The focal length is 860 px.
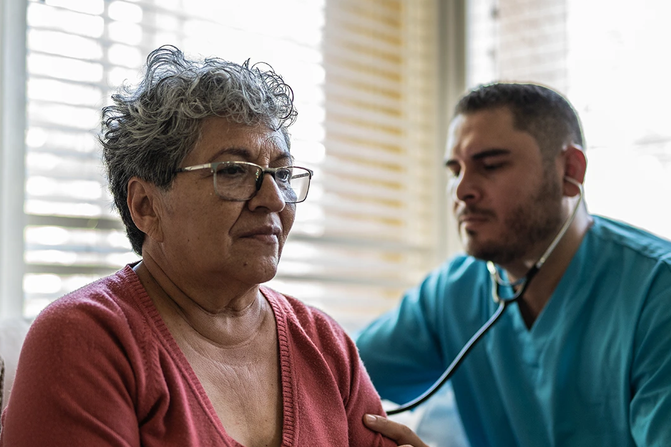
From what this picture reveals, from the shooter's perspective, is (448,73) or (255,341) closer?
(255,341)

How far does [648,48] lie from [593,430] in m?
1.18

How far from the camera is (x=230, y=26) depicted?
7.08 feet

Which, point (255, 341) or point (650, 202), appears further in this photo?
point (650, 202)

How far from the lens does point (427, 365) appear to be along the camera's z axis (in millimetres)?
1805

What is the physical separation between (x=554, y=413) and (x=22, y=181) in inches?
43.6

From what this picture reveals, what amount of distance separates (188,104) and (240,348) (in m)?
0.32

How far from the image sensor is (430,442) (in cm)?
174

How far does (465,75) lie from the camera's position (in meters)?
2.68

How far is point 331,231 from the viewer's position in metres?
2.39

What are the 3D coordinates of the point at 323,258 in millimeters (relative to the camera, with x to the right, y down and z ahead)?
(-33, 97, 2332)

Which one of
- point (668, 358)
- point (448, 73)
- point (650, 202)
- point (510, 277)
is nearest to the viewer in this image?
point (668, 358)

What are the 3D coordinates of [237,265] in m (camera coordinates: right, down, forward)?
(-0.12, 0.05, 1.09)

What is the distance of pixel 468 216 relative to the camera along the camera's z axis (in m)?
1.68

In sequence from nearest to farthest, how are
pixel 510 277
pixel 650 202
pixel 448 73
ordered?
pixel 510 277
pixel 650 202
pixel 448 73

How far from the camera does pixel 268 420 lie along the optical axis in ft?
3.55

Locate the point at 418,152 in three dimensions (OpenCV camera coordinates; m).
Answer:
(0.26, -0.22, 2.70)

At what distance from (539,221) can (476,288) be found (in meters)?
0.20

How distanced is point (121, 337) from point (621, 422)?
913 millimetres

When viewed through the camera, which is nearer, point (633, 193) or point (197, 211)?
point (197, 211)

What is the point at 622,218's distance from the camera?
7.52ft

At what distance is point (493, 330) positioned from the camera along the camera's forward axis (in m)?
1.68

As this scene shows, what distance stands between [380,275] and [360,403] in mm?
1315
